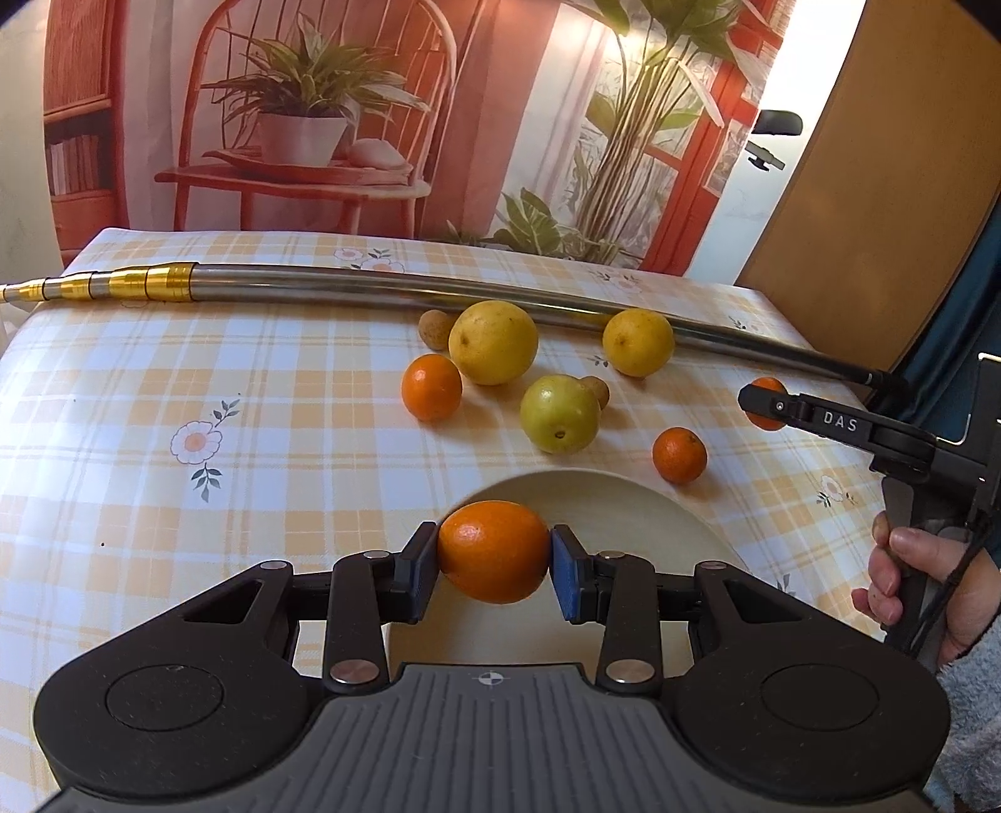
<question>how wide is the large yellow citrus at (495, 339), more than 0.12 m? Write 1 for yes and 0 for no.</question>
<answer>0</answer>
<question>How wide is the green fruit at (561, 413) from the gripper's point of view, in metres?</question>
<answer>About 0.046 m, judging by the image.</answer>
